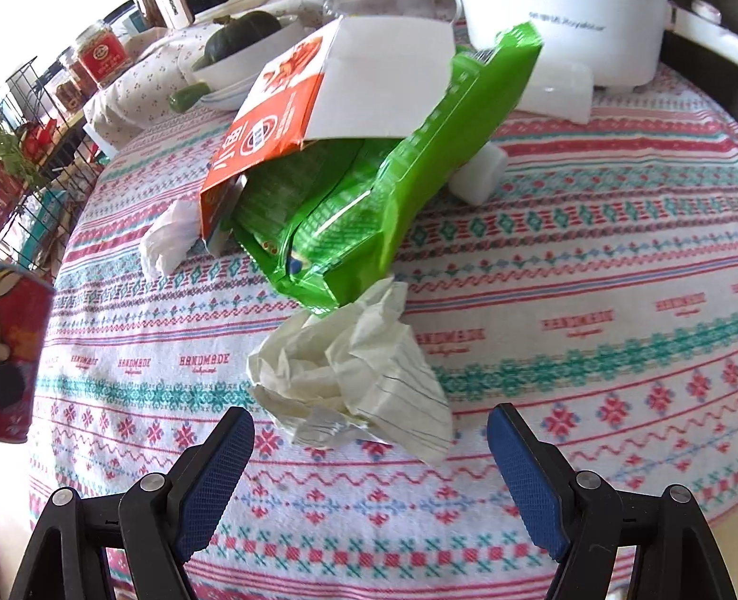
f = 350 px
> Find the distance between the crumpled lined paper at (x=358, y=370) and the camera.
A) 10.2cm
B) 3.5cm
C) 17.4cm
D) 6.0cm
A
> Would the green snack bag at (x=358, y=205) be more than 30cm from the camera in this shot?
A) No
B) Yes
A
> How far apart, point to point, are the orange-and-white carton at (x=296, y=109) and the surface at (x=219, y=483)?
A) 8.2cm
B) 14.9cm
B
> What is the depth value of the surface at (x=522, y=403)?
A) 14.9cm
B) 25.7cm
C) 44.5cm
A
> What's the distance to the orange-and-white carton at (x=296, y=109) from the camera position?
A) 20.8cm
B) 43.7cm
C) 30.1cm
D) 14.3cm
D
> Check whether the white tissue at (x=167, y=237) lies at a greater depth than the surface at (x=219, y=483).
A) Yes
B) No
A
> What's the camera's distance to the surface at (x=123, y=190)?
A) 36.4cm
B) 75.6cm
A
